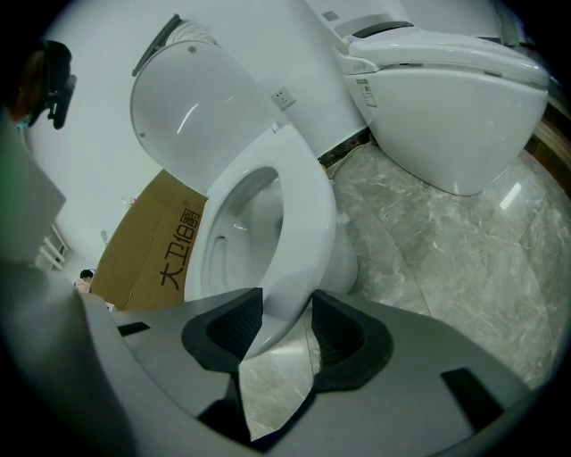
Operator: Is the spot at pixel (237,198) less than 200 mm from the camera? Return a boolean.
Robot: False
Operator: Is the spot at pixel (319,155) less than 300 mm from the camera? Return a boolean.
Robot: False
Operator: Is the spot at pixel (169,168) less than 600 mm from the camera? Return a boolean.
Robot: True
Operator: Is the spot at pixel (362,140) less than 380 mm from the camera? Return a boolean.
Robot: False
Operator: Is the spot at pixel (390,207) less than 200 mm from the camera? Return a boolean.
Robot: False
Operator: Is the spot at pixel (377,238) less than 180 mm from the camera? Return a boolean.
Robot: False
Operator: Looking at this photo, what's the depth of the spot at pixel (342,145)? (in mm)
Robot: Around 650 mm
